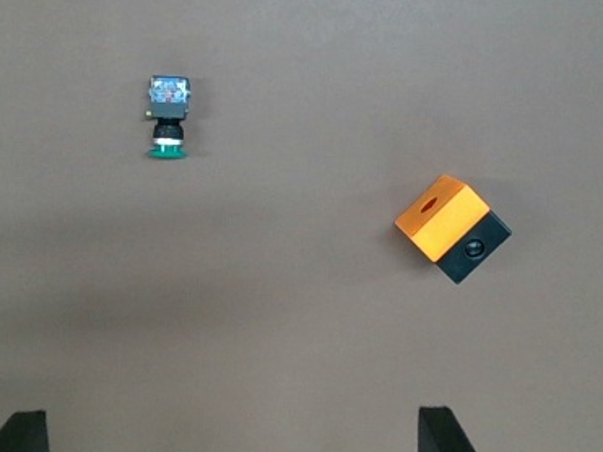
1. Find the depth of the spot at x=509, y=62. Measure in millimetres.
632 millimetres
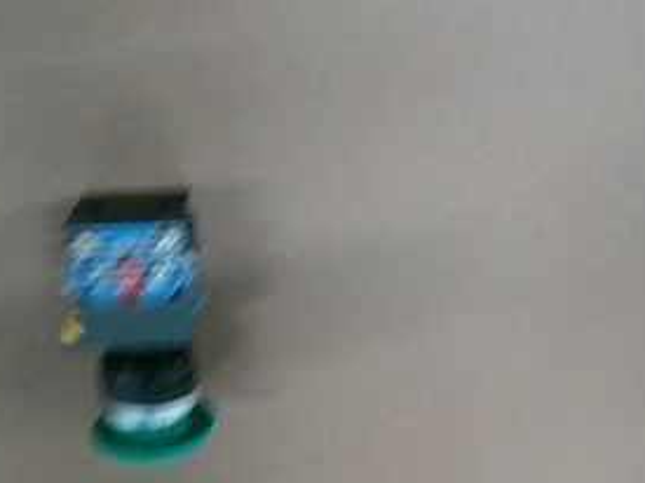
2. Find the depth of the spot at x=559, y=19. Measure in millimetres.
265 millimetres
